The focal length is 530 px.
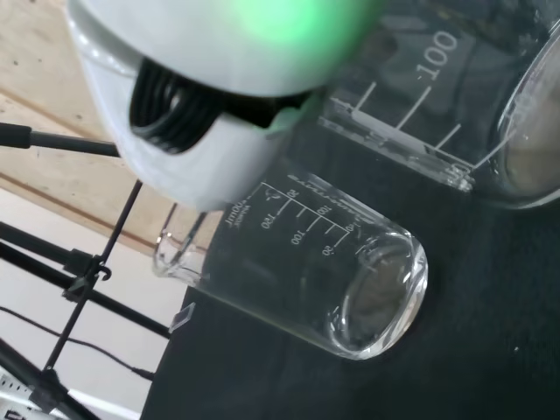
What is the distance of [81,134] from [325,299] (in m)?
1.450

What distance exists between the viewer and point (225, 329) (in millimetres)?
391

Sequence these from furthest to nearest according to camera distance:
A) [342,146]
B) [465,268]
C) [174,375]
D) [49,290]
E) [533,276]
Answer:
1. [49,290]
2. [174,375]
3. [342,146]
4. [465,268]
5. [533,276]

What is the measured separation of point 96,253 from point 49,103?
641 mm

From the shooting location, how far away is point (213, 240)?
0.665ft

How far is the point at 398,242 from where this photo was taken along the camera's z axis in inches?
9.35

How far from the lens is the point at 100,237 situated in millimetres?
1949

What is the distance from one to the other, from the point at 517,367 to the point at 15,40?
57.93 inches

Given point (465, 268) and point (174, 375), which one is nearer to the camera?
point (465, 268)

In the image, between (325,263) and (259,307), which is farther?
(325,263)

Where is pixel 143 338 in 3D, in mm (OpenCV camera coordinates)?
(-481, 442, 1872)

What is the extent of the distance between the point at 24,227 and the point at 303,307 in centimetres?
184.5

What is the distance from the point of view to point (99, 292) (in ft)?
2.878

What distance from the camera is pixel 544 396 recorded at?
14.9 centimetres

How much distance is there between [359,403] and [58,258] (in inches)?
23.00

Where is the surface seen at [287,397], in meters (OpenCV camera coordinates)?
(0.003, 0.093, 0.268)

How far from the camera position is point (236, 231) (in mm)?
214

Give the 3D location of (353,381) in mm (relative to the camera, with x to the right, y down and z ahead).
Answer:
(30, 72, 228)

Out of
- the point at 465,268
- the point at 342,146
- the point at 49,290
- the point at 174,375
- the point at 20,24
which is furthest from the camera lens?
the point at 49,290

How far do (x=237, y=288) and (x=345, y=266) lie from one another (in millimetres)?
64

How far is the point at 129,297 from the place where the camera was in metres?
1.907

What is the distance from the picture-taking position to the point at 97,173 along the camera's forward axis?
1647mm

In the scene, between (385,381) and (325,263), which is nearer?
(385,381)
